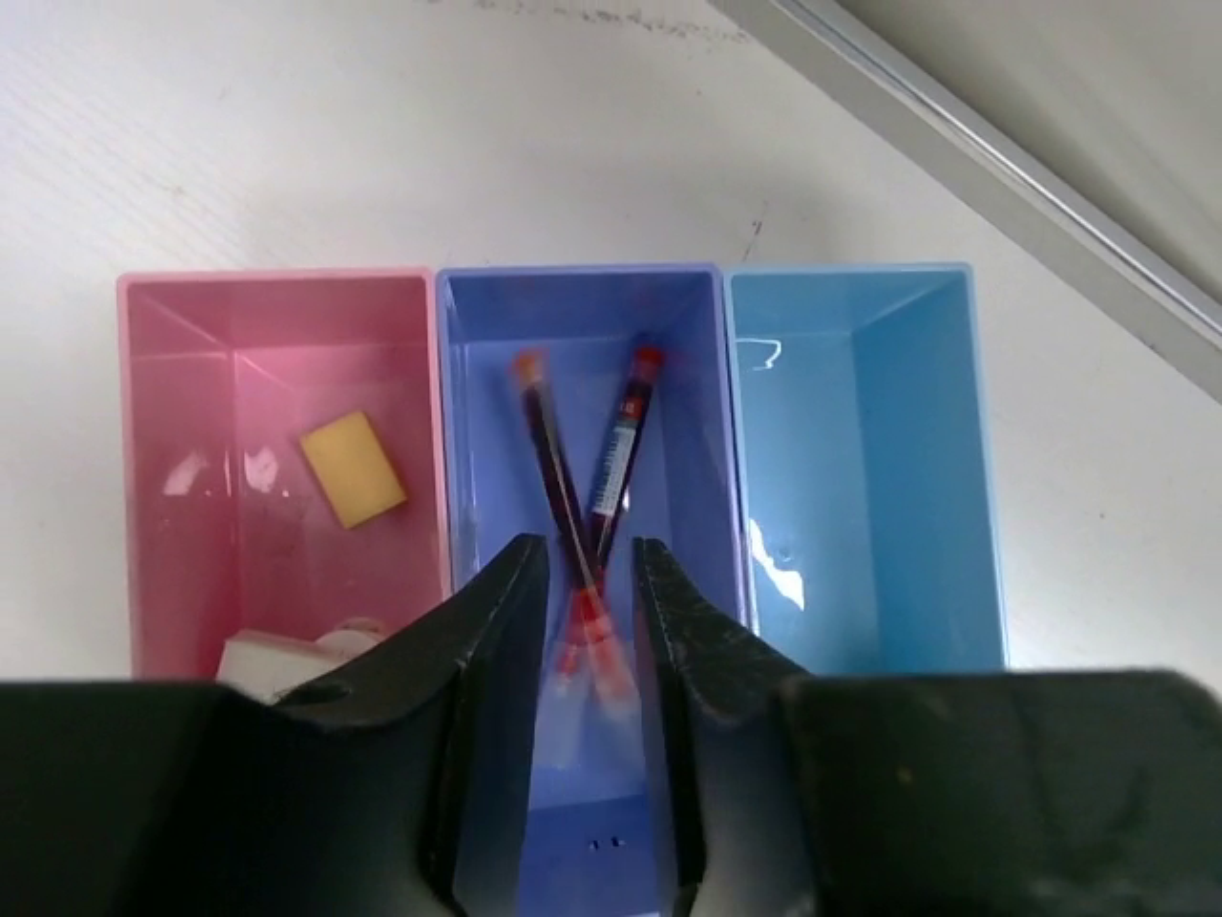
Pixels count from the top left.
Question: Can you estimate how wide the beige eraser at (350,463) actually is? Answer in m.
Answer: 0.022 m.

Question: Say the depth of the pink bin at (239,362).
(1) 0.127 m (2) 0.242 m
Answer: 2

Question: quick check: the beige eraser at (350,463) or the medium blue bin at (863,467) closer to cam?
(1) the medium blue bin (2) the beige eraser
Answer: 2

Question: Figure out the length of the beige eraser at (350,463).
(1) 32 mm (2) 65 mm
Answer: 1

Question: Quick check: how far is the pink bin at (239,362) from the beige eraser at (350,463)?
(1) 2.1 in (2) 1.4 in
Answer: 1

